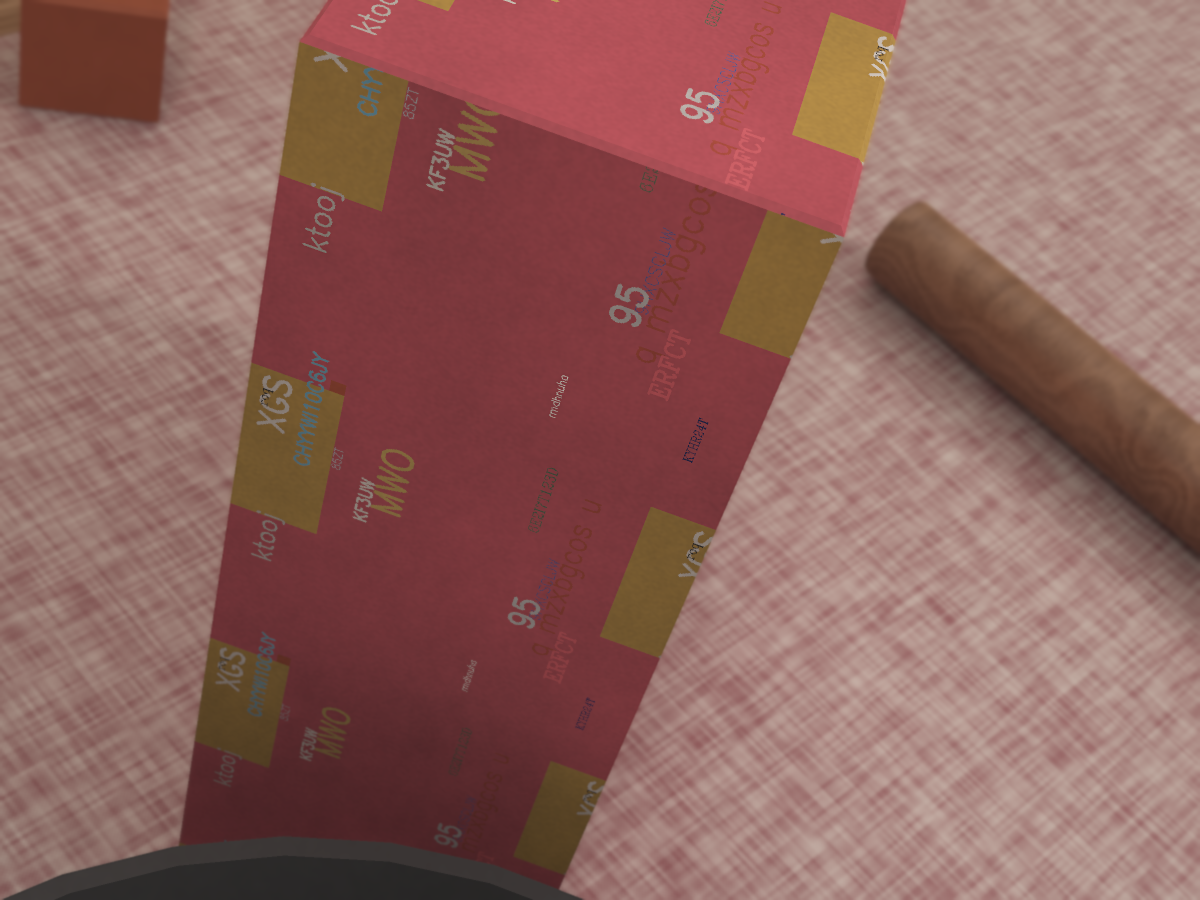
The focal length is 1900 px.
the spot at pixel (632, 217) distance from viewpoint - 216 mm
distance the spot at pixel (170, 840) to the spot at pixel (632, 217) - 197 mm
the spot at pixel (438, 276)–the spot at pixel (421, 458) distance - 32 mm
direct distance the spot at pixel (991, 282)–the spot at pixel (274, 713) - 267 mm
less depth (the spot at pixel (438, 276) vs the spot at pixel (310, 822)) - the spot at pixel (438, 276)
